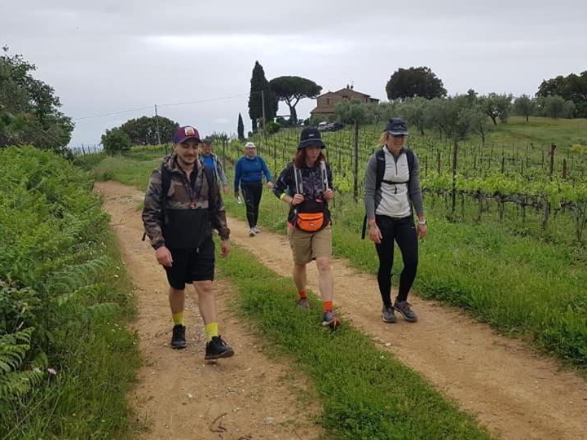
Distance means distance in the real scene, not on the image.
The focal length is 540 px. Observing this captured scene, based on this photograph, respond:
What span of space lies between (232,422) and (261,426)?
21 centimetres

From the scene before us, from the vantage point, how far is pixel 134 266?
860 centimetres

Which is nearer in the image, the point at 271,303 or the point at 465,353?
the point at 465,353

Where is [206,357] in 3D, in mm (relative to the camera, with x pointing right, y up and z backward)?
(-731, -1160, -4554)

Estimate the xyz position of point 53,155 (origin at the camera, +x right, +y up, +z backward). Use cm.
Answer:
(-722, 195, -1642)

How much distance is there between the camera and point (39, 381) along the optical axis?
3.40 metres

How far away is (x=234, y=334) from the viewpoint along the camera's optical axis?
17.2 ft

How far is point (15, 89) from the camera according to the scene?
26.9 meters

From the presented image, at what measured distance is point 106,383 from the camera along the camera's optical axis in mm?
3724

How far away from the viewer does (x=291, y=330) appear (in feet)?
16.5

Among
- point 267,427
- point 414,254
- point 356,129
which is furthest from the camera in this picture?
point 356,129

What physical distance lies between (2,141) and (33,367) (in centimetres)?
2101

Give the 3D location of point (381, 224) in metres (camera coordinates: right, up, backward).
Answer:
(0.86, -0.04, -5.24)

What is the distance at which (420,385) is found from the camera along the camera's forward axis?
386cm

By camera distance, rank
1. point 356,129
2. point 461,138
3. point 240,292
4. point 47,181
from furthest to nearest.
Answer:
point 461,138 → point 356,129 → point 47,181 → point 240,292

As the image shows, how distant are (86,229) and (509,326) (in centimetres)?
603

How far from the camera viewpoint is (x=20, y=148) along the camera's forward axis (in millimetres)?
13980

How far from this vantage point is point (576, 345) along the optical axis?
4.35 m

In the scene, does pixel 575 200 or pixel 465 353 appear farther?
pixel 575 200

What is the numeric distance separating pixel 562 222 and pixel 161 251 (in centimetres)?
951

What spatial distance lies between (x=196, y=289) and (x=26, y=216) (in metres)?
1.76

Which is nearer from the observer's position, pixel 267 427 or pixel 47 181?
pixel 267 427

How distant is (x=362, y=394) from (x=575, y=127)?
57.4 m
